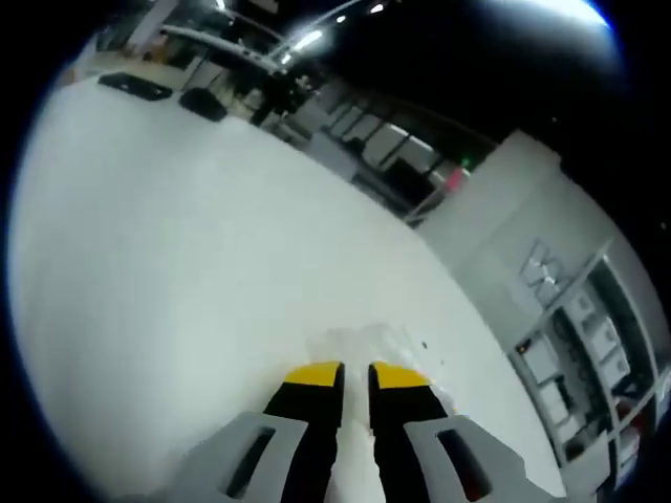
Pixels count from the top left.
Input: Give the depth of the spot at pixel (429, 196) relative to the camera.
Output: The depth is 238.3 centimetres.
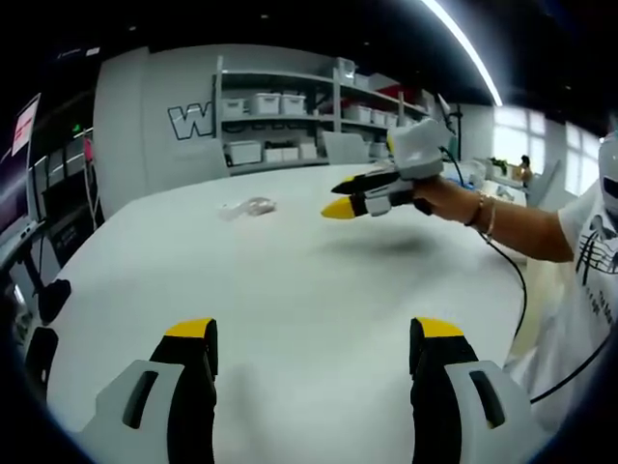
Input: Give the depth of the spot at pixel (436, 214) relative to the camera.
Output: The depth is 26.8 centimetres.
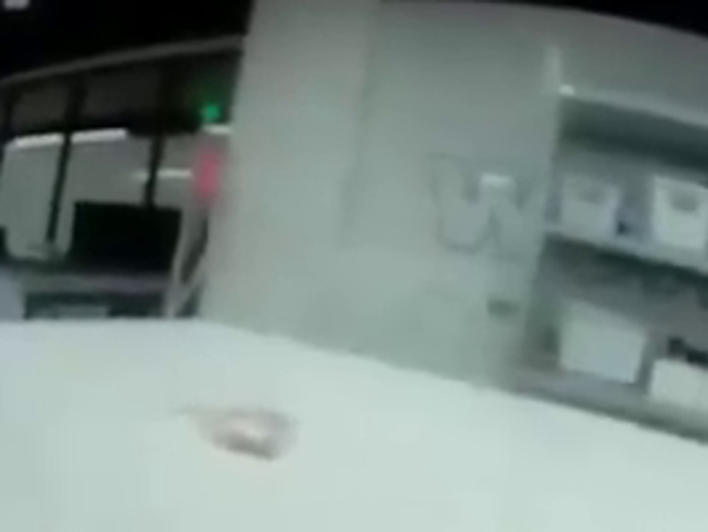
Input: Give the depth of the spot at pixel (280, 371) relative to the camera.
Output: The depth is 81.9 centimetres.
